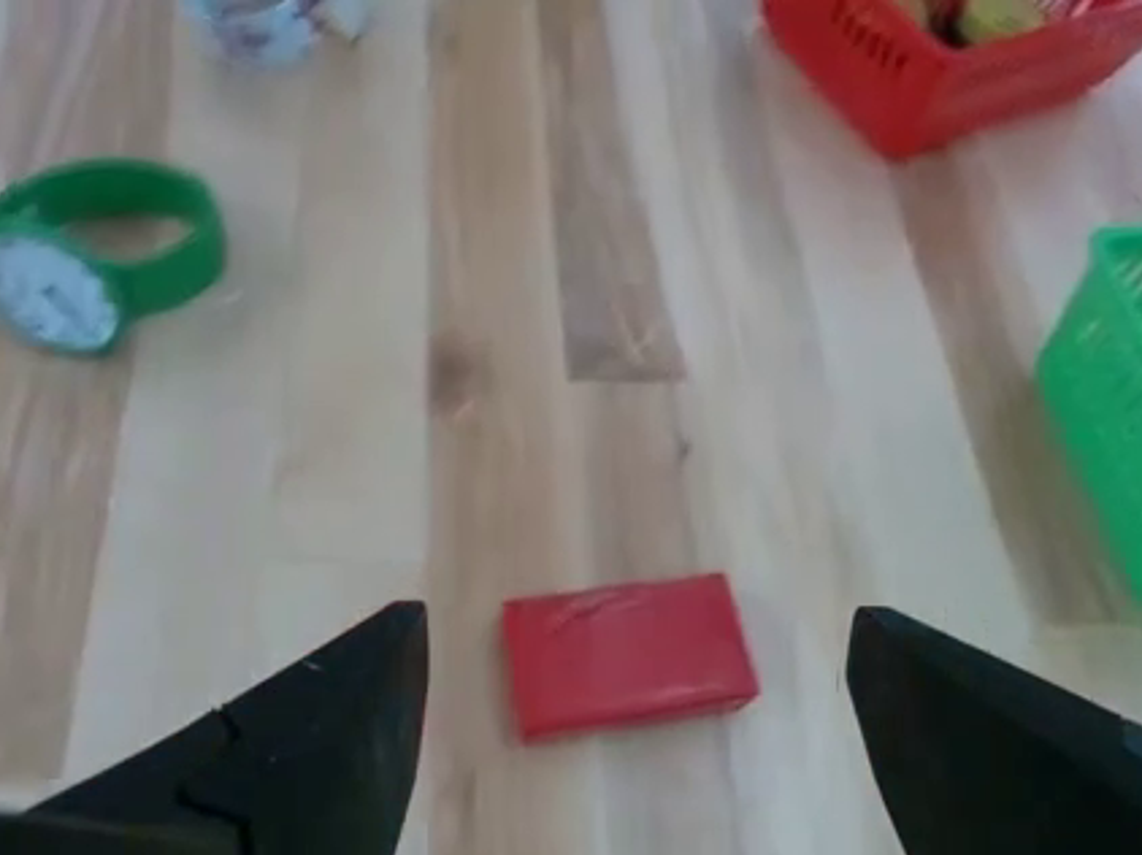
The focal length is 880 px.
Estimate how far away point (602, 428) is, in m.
0.272
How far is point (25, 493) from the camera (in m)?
0.241
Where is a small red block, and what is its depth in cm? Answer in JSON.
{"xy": [626, 650], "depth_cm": 22.5}
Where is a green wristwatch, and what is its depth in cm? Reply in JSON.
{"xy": [66, 296], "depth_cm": 24.6}
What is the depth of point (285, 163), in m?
0.304
